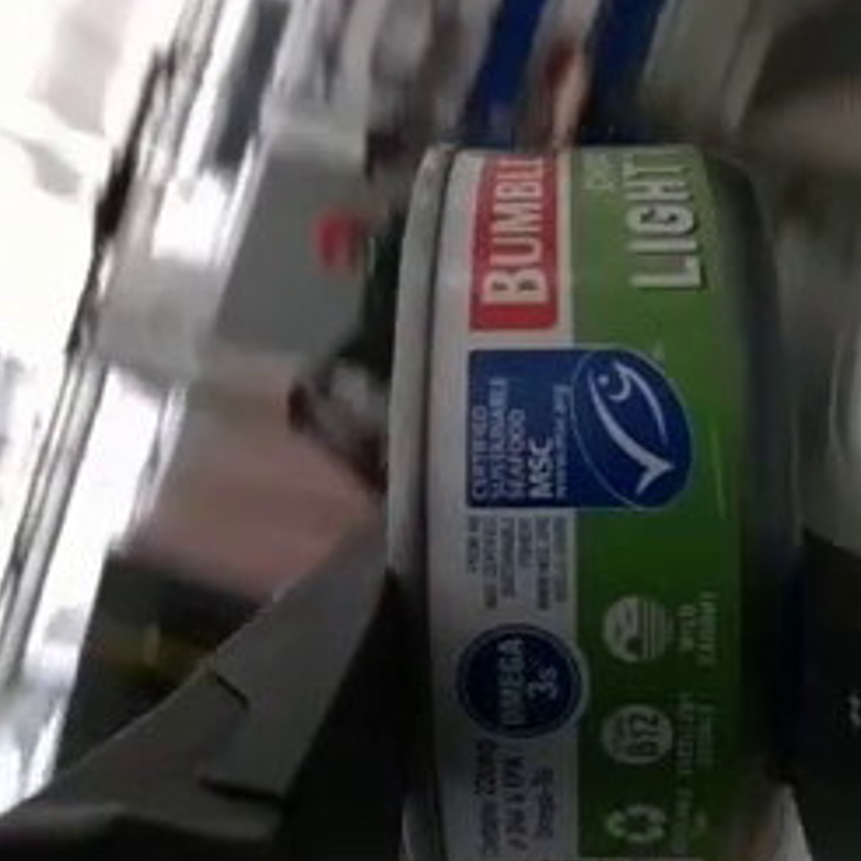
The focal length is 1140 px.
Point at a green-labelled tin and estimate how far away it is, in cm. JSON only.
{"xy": [593, 523], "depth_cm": 8.9}
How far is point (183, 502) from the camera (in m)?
3.42
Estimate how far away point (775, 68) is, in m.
4.03
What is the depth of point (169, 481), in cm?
348.0
